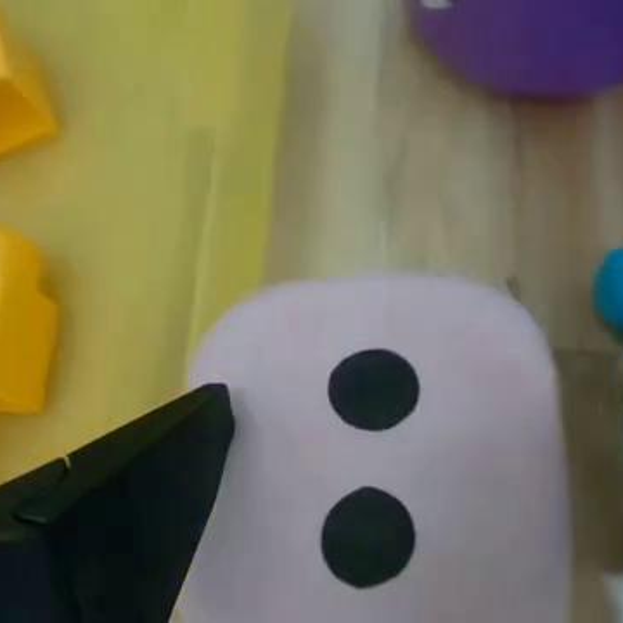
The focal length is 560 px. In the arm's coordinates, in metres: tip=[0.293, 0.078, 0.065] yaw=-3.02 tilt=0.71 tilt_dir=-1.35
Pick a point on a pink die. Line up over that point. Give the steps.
Pink die: pixel (379, 440)
Where the gripper would land: (437, 413)
Offset right in the picture: about -0.011 m
Offset up in the picture: about -0.006 m
Picture right, in the arm's axes = (cos(yaw), sin(yaw)) = (cos(-3.02), sin(-3.02)) = (-0.993, -0.121)
Picture up, in the arm's axes = (-sin(yaw), cos(yaw)) = (0.121, -0.993)
Move = offset right * picture right + offset up * picture up = -0.011 * (-0.993, -0.121) + (-0.006) * (0.121, -0.993) = (0.010, 0.007) m
New position = tip + move = (0.293, 0.078) + (0.010, 0.007) = (0.303, 0.085) m
Length of the move = sqrt(0.010^2 + 0.007^2) = 0.012 m
Already lined up (within 0.02 m)? 0.012 < 0.02, so yes
